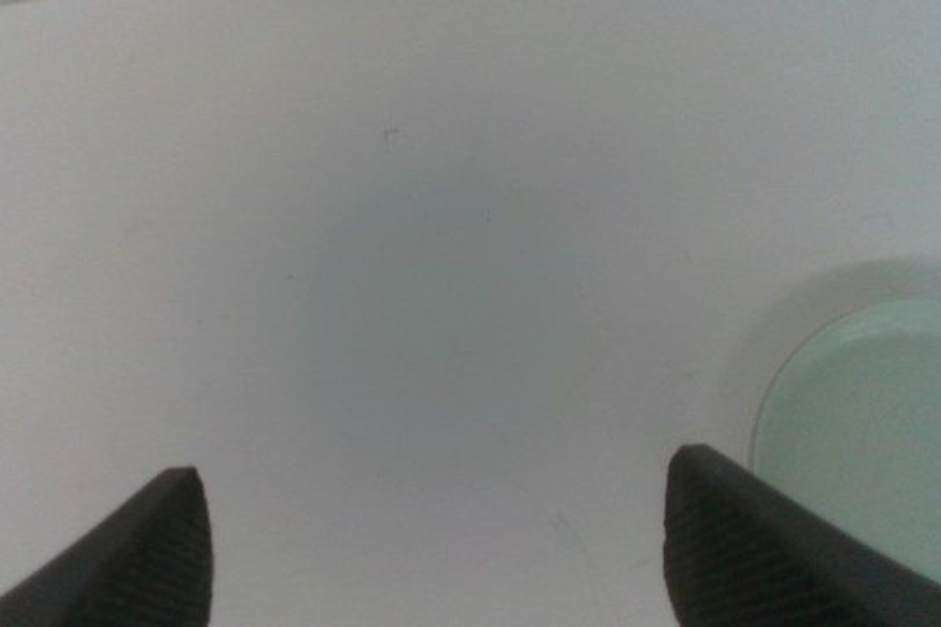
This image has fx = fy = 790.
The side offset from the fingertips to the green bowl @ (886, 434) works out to 22.7 cm right.
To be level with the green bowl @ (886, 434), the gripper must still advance 24.1 cm.
